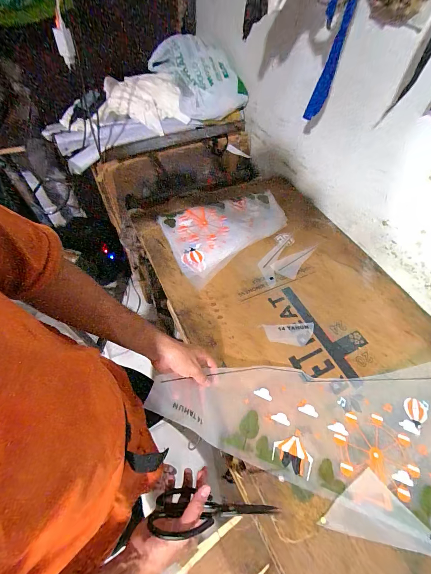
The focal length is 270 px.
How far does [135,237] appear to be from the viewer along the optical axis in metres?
0.85

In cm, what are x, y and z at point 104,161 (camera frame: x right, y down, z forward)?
(-40.0, -45.1, 97.7)

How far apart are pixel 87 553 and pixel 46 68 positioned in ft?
3.95

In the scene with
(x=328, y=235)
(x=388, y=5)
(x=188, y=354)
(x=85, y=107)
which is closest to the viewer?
(x=188, y=354)

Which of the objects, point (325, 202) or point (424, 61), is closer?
point (424, 61)

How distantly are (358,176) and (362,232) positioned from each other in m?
0.17

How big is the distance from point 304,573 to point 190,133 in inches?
48.21

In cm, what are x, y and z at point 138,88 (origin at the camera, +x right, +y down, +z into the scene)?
(-28.9, -74.0, 101.7)

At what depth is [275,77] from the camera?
97.7cm

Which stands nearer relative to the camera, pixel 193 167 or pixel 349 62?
pixel 349 62

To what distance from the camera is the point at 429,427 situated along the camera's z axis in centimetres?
55.8

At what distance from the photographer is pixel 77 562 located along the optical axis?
1.135 ft

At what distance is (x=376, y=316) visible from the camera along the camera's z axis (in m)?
0.71

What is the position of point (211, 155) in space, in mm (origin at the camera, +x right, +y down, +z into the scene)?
(-15, -512, 1062)

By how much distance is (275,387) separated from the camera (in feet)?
1.87

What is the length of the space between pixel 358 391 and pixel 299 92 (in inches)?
38.48

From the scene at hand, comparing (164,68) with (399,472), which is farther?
(164,68)

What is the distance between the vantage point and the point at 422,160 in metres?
0.63

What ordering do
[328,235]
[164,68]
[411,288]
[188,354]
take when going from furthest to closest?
[164,68] > [328,235] > [411,288] > [188,354]

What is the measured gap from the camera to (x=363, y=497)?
0.48 metres

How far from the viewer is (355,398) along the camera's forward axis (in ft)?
1.90

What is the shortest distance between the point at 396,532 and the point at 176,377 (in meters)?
0.46

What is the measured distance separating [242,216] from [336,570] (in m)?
0.83
